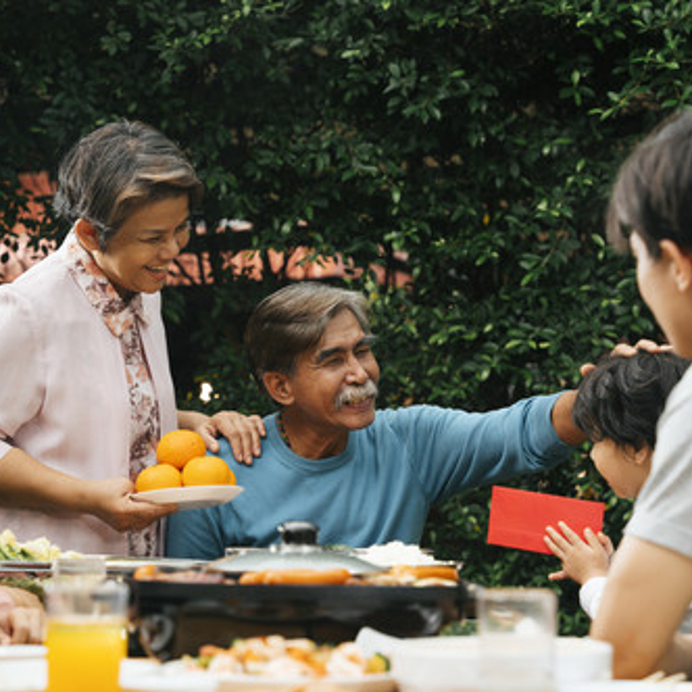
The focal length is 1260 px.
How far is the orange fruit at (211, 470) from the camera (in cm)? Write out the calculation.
Endpoints: (181, 474), (233, 473)
Actual span ≈ 11.2 cm
Apparent span = √((233 − 181)² + (474 − 473)²) = 52 px
Distance from the camera = focal length × actual span / apparent span = 1260 × 11.2 / 52 = 271.4 cm
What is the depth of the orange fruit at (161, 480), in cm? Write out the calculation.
Endpoints: (134, 482), (181, 476)
Actual span ≈ 10.3 cm
Apparent span = √((181 − 134)² + (482 − 476)²) = 47 px
Distance from the camera = focal length × actual span / apparent span = 1260 × 10.3 / 47 = 276.1 cm
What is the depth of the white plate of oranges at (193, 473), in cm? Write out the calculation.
Endpoints: (134, 488), (240, 488)
Actual span ≈ 23.0 cm
Apparent span = 240 − 134 = 106 px
Distance from the camera = focal length × actual span / apparent span = 1260 × 23.0 / 106 = 273.4 cm
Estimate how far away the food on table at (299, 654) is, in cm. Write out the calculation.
Endpoints: (185, 658), (386, 658)
Actual span ≈ 26.2 cm
Apparent span = 386 − 185 = 201 px
Distance from the camera = focal length × actual span / apparent span = 1260 × 26.2 / 201 = 164.2 cm
